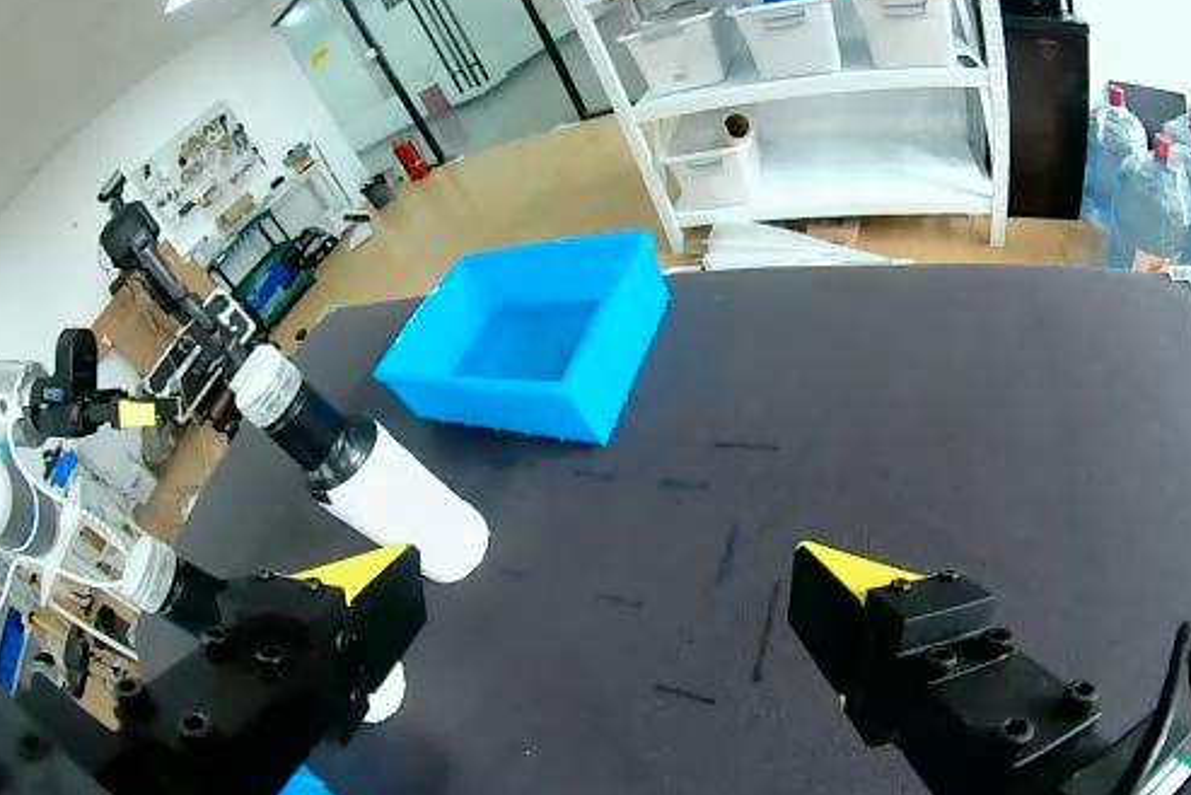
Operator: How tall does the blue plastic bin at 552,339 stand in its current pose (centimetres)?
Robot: ~7.2 centimetres
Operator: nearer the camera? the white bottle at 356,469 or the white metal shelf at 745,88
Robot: the white bottle
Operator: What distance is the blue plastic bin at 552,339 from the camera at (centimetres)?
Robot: ~47.1 centimetres
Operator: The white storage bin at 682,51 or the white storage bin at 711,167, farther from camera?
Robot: the white storage bin at 711,167
